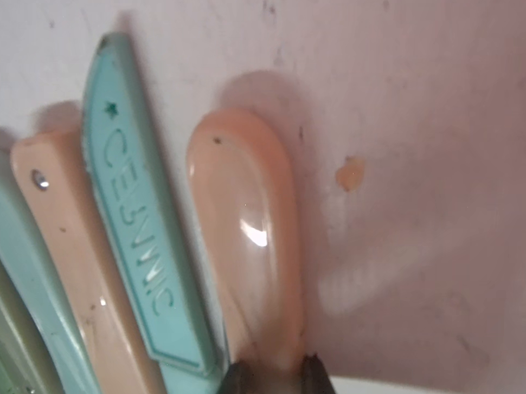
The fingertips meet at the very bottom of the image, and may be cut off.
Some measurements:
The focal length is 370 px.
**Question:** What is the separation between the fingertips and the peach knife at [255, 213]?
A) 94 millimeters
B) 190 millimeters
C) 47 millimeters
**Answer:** C

